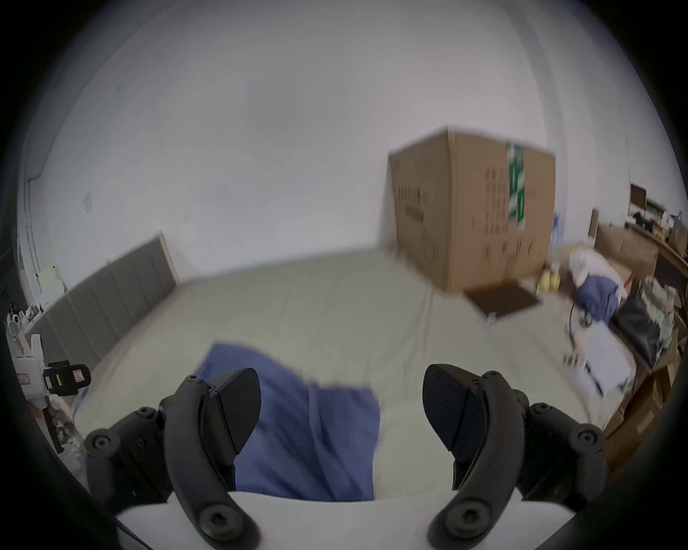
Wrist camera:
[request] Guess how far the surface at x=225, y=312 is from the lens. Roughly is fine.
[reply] roughly 71 centimetres
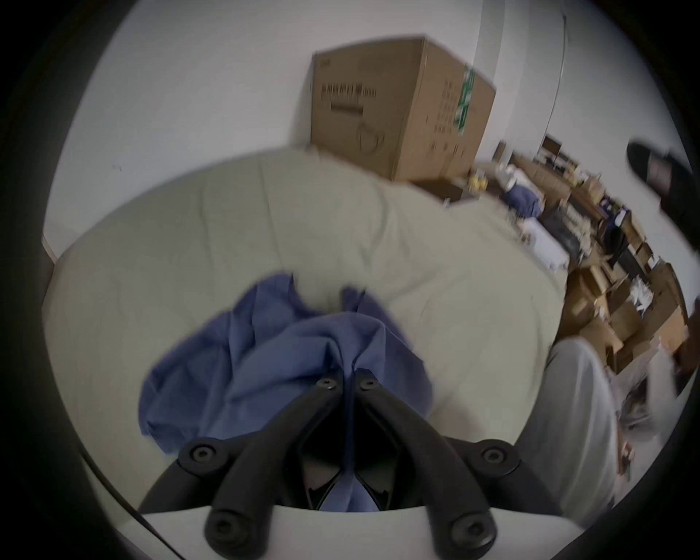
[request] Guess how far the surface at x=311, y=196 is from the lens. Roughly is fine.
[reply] roughly 48 centimetres
